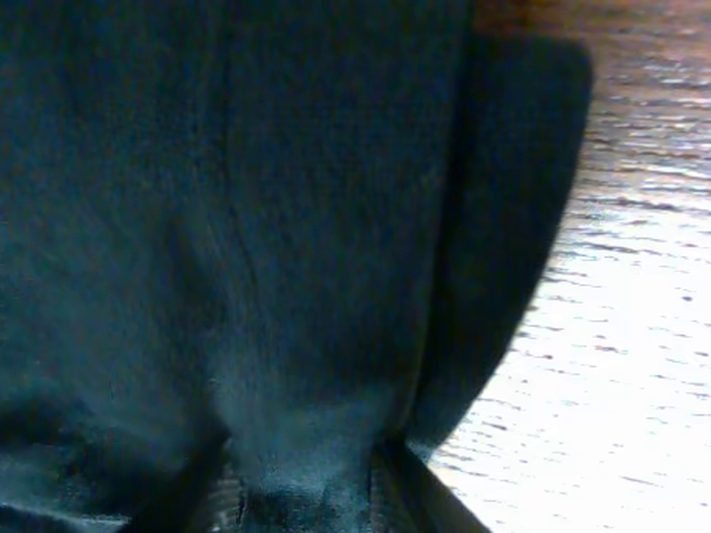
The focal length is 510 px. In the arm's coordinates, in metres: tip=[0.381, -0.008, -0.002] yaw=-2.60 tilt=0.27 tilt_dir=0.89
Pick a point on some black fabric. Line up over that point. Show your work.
Black fabric: at (185, 213)
Going straight down, the gripper lands at: (302, 465)
Gap right in the image: about -0.020 m
Gap up in the image: about 0.047 m
Image right, in the arm's axes = (cos(yaw), sin(yaw)) = (cos(-2.60), sin(-2.60)) = (-0.857, -0.516)
Image up, in the arm's axes = (-sin(yaw), cos(yaw)) = (0.516, -0.857)
Move = gap right * image right + gap up * image up = -0.020 * (-0.857, -0.516) + 0.047 * (0.516, -0.857) = (0.041, -0.030) m
New position = tip + move = (0.381, -0.008) + (0.041, -0.030) = (0.422, -0.038) m
Length of the move = sqrt(0.041^2 + (-0.030)^2) = 0.051 m
Lined up before moving (within 0.02 m)? 0.051 >= 0.02, so no
